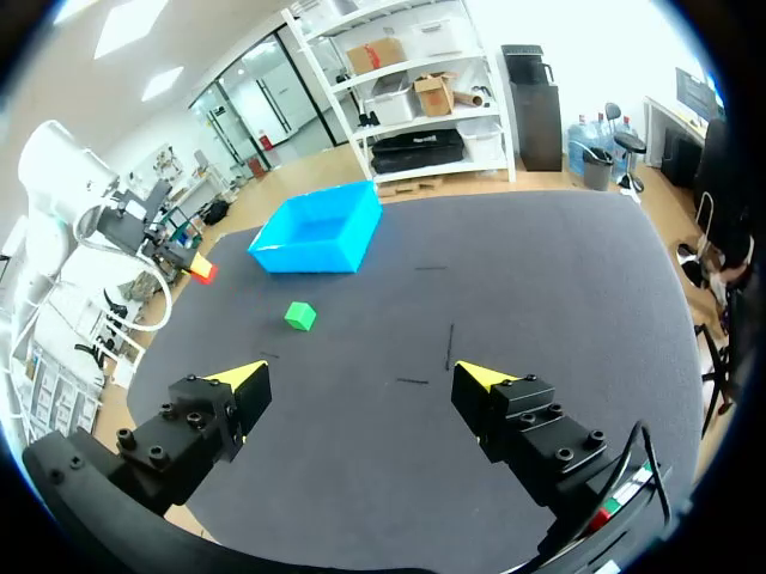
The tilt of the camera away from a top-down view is 43°.
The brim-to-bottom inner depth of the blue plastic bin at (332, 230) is 7.1 cm.
